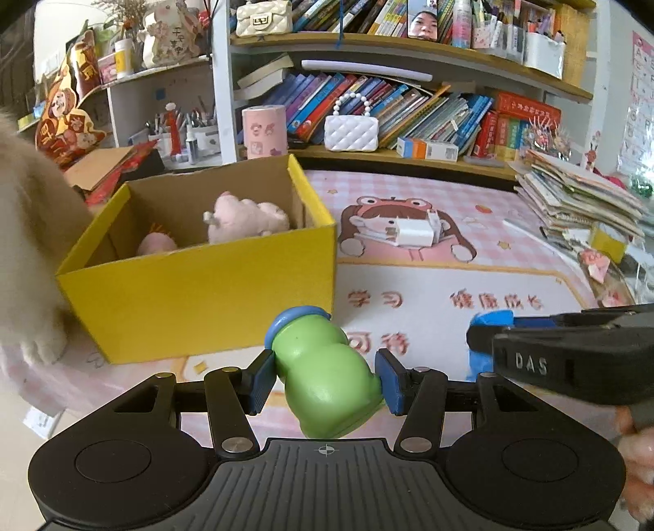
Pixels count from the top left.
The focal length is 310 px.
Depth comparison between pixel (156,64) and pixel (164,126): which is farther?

Pixel (164,126) sits farther back.

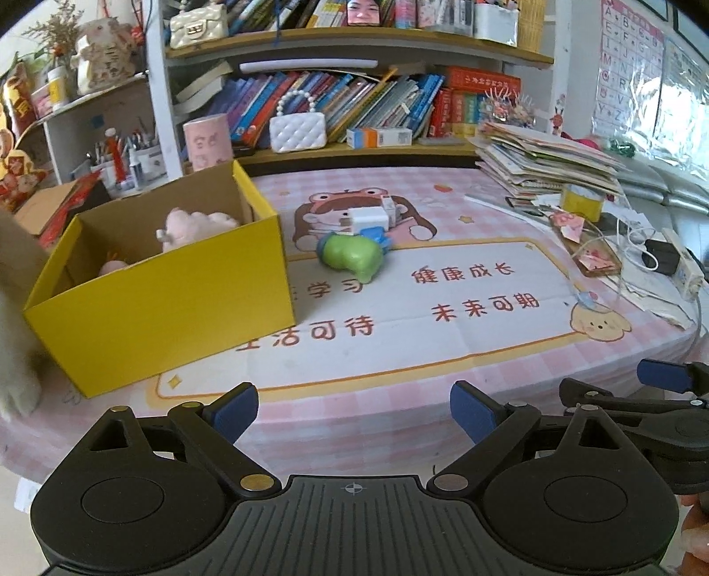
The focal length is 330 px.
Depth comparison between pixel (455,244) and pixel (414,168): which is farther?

Pixel (414,168) sits farther back.

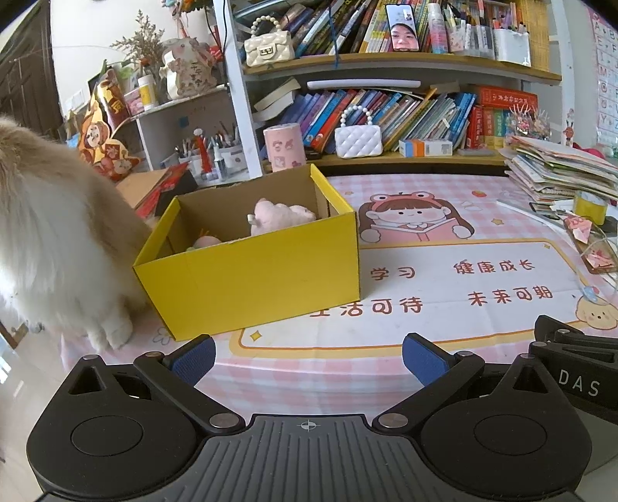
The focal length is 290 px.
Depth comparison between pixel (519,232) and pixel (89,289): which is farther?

Pixel (519,232) sits farther back.

